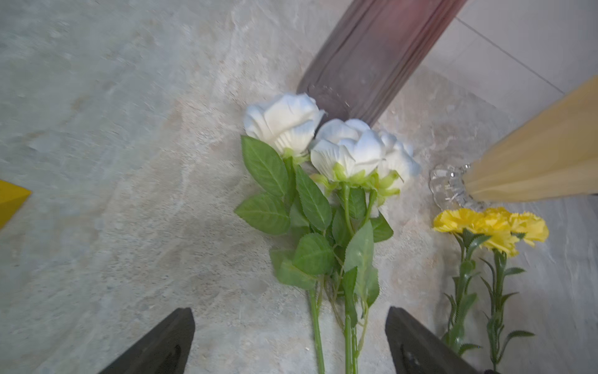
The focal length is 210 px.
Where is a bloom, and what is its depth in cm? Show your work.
Location: (281, 122)
Edges: (254, 105), (313, 134)
Size in pixels = √((313 - 254)² + (134 - 105)²) = 66 px
Actual size ≈ 5.9 cm
Depth = focal length × actual size / size in pixels = 210 × 5.9 / 66 = 18.8 cm
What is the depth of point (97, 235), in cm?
15.5
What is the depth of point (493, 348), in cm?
23.6
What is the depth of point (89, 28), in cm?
20.6
